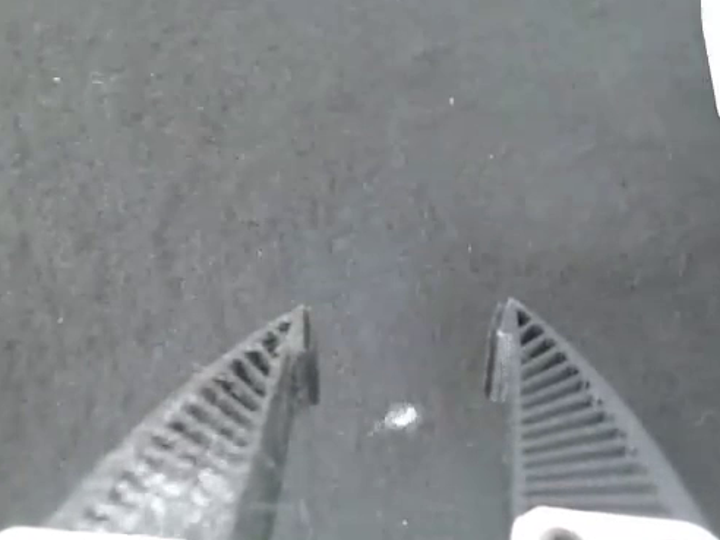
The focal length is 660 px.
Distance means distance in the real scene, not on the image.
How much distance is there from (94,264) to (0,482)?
0.061 metres

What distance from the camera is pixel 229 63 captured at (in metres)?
0.204

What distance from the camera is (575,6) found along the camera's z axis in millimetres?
193

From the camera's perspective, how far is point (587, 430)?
0.318 feet

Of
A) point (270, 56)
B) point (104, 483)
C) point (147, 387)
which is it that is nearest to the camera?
point (104, 483)

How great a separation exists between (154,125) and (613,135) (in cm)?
13.4

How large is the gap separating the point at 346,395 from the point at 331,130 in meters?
0.076

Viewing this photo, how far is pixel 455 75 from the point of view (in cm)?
19.2

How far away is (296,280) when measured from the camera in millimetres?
181

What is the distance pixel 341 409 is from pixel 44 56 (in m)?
0.148

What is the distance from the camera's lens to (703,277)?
0.546 feet

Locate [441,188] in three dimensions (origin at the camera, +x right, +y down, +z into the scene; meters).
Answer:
(0.023, -0.023, 0.183)

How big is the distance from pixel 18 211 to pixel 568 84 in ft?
0.541

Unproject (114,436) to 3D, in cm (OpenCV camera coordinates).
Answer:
(-6.3, 4.3, 17.7)

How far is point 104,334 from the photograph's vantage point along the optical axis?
0.185 metres

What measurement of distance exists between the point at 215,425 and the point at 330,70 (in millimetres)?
129

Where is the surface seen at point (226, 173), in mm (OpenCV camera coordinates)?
(-39, -28, 193)

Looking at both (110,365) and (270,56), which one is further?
(270,56)

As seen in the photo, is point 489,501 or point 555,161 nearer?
point 489,501

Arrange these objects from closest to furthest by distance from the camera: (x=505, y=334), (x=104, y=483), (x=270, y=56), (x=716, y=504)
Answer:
(x=104, y=483)
(x=505, y=334)
(x=716, y=504)
(x=270, y=56)

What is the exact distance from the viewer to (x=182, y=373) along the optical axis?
178mm

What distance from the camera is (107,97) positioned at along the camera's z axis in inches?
8.13

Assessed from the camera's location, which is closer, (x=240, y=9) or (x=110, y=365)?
(x=110, y=365)
